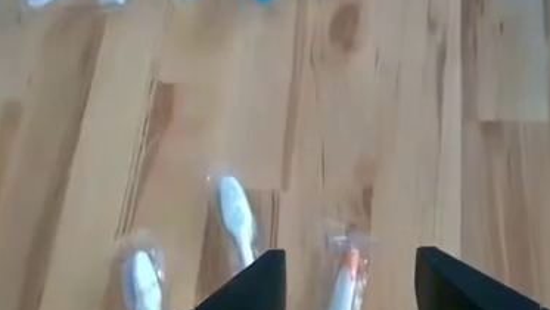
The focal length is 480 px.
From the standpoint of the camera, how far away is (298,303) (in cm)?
22.8

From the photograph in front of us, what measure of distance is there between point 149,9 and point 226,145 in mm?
109

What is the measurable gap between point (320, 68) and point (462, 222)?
113 millimetres

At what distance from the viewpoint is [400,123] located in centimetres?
24.8

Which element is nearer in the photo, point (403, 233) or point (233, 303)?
point (233, 303)

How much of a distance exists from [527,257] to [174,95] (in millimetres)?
207

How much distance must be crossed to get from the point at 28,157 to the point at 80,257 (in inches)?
2.89

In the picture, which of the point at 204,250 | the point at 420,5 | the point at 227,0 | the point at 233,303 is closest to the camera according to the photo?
the point at 233,303

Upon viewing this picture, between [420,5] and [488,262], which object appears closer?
[488,262]

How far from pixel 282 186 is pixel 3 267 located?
0.532 feet

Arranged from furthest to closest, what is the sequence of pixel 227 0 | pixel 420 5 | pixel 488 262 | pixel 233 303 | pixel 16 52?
pixel 16 52, pixel 227 0, pixel 420 5, pixel 488 262, pixel 233 303

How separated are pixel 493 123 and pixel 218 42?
0.162 metres

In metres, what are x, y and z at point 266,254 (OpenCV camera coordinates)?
(-0.002, 0.021, 0.101)

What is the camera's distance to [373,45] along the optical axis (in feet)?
0.877

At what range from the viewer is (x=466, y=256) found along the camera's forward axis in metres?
0.218

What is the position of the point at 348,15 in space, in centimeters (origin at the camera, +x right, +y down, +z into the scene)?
(4.3, -8.0, 27.8)

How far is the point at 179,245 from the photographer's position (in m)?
0.253

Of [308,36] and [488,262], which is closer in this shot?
[488,262]

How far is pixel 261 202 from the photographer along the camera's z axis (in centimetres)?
25.0

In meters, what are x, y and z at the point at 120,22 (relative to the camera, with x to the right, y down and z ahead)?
(-0.096, -0.082, 0.313)

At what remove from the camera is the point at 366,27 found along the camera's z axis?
0.272 meters

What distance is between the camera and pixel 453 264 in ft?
0.295

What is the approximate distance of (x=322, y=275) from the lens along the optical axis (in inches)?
9.07
